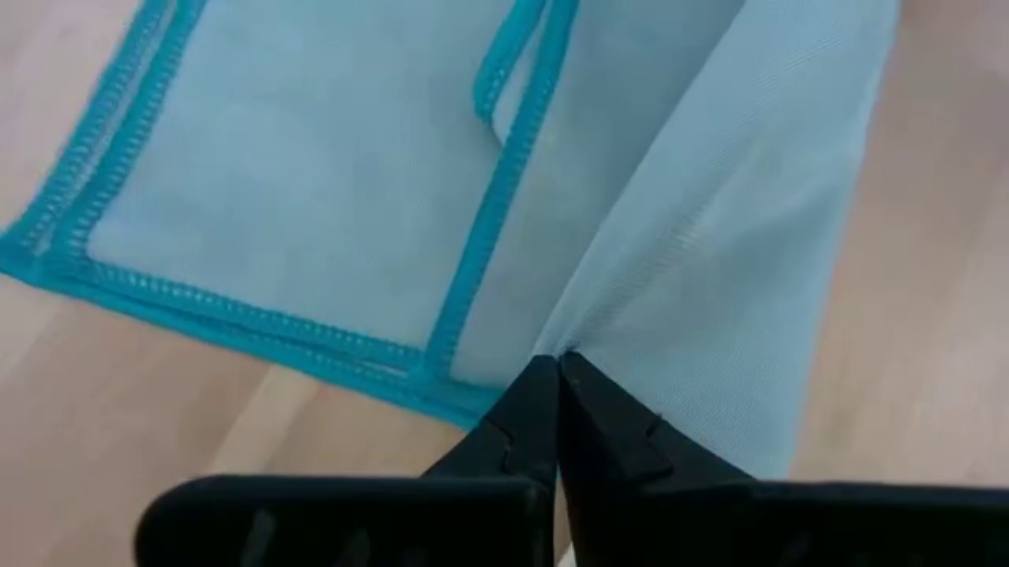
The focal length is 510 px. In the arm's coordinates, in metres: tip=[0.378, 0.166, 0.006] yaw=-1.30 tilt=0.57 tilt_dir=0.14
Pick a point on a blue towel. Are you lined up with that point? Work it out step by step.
Blue towel: pixel (571, 328)
Where the gripper would land: (546, 380)
Gap right in the picture ≈ 0.004 m
Gap up in the picture ≈ 0.011 m
Picture right, in the arm's axes = (cos(yaw), sin(yaw)) = (cos(-1.30), sin(-1.30)) = (0.267, -0.964)
Picture up, in the arm's axes = (-sin(yaw), cos(yaw)) = (0.964, 0.267)
Move = gap right × picture right + gap up × picture up = 0.004 × (0.267, -0.964) + 0.011 × (0.964, 0.267) = (0.012, -0.001) m
Goal = tip + move = (0.378, 0.166) + (0.012, -0.001) = (0.390, 0.165) m
Distance to move = √(0.012² + (-0.001)²) = 0.012 m
Lined up (within 0.02 m)? 0.012 < 0.02, so yes
